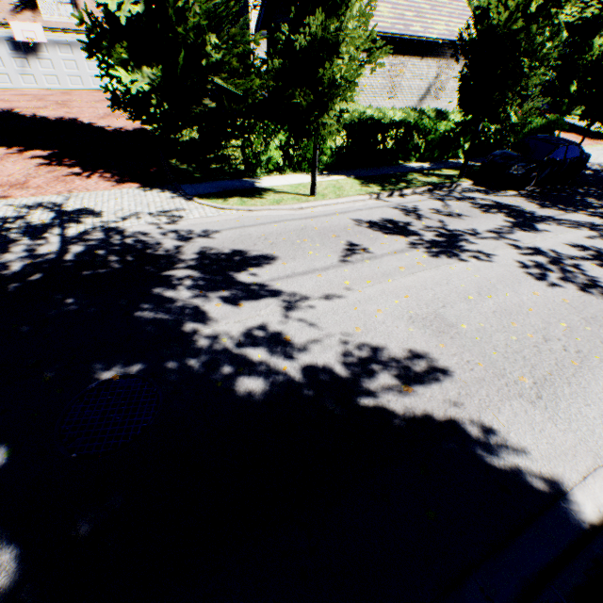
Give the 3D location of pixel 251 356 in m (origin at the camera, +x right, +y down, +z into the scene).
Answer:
(-0.76, 0.83, 4.54)

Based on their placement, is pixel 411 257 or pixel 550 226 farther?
pixel 550 226

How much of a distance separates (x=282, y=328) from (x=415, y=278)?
3264mm

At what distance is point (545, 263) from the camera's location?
23.8 ft

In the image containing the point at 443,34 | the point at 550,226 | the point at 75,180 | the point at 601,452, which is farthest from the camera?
the point at 443,34

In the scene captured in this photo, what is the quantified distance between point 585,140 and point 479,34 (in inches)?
757

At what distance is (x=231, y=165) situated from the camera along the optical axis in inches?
490

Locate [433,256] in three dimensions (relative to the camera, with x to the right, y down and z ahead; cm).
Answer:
(320, -108, 729)

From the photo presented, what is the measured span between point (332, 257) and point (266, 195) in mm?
4277

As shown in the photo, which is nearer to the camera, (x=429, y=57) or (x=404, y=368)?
(x=404, y=368)

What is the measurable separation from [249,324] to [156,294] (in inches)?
77.7

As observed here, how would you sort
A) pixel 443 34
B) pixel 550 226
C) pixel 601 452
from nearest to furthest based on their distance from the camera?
1. pixel 601 452
2. pixel 550 226
3. pixel 443 34

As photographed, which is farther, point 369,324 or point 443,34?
point 443,34

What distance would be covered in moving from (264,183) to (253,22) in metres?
13.8

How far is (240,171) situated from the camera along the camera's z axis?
12.1 meters

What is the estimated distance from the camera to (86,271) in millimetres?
6125

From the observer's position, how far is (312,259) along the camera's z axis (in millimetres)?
6938

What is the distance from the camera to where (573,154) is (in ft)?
40.0

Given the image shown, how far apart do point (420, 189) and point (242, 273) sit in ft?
27.4

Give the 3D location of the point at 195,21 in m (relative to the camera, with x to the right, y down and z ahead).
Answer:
(-3.01, -7.95, 8.55)

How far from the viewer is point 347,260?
698 centimetres

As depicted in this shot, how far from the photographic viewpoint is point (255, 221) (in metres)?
8.45

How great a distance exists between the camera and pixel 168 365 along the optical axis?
435 cm
